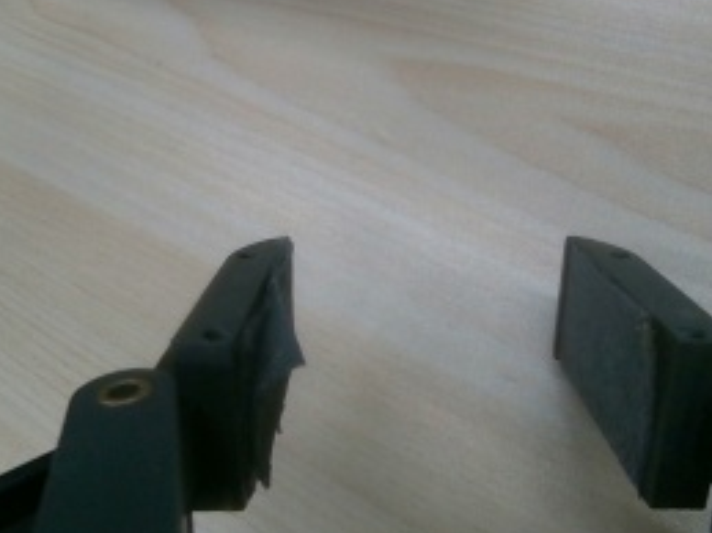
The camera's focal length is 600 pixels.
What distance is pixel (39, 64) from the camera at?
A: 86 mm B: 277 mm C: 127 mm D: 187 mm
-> D: 187 mm
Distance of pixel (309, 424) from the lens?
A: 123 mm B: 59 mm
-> A: 123 mm
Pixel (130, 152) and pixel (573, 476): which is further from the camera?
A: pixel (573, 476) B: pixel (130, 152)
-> B: pixel (130, 152)
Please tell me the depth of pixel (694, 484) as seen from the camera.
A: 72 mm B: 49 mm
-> A: 72 mm
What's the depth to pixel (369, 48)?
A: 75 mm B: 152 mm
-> B: 152 mm
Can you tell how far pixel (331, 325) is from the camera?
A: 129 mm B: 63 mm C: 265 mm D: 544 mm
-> A: 129 mm
